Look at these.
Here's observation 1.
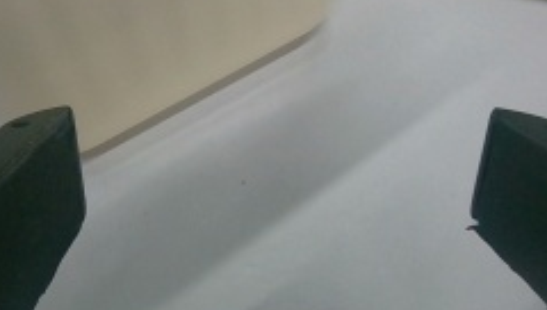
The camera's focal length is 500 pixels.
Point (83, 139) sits 15.3 cm from the camera.
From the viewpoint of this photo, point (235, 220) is 14.9 cm away.
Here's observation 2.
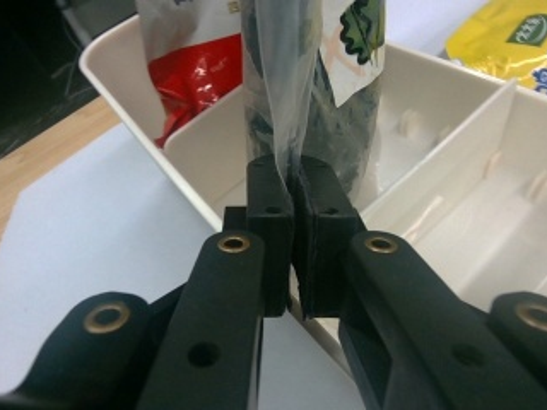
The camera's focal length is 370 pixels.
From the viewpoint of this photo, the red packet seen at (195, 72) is 18.8 cm away.
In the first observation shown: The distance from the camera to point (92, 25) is 12.7 cm.
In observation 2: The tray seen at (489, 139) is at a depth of 17.4 cm.
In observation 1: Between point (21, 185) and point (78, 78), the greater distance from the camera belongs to point (78, 78).
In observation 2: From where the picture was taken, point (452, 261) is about 17.5 cm away.
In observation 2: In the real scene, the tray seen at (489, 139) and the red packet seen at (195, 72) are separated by 14.5 cm, point to point.
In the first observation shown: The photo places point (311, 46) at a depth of 19.8 cm.
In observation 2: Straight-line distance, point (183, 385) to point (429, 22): 33.8 cm.
